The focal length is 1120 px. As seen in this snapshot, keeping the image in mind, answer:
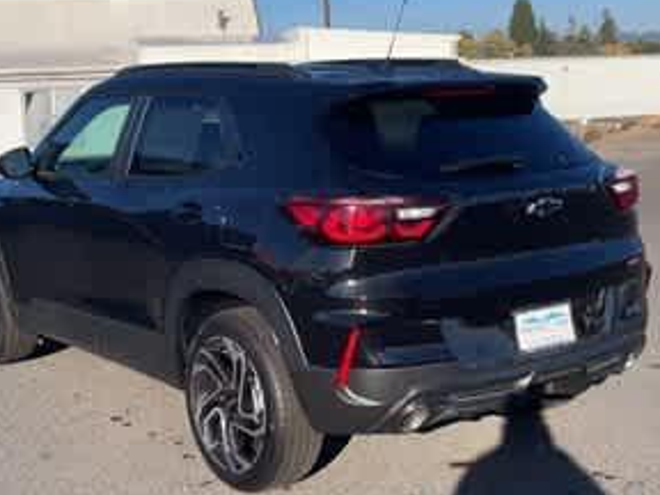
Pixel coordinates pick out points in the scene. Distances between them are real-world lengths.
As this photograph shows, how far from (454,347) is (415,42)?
112 ft

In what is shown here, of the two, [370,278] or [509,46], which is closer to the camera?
[370,278]

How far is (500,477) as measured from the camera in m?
4.70

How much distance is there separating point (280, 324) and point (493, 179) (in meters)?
0.97

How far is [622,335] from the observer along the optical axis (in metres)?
4.63

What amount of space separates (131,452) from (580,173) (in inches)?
92.5

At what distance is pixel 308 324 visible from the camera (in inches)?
159

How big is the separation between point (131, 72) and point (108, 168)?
0.56m

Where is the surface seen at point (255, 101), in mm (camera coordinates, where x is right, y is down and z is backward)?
(-299, -583, -4501)

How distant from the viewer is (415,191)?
4034 mm

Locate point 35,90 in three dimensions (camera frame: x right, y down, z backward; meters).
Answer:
(-8.43, -4.49, -32.06)

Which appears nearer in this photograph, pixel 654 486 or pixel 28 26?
pixel 654 486

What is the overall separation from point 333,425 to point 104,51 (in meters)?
36.4

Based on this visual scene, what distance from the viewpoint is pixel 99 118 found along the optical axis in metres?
5.57

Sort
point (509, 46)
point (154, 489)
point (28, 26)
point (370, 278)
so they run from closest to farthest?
1. point (370, 278)
2. point (154, 489)
3. point (28, 26)
4. point (509, 46)

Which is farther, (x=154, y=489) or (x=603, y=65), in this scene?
(x=603, y=65)

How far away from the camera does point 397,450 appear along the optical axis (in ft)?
16.5

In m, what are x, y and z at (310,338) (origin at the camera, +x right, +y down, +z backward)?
(-0.07, 0.33, -4.06)

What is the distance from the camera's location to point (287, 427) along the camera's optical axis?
14.1ft

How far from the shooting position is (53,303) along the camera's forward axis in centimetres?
575

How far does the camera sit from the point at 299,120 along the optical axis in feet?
14.0

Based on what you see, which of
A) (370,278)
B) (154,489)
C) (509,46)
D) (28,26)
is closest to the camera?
(370,278)

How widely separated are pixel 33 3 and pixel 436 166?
134 ft
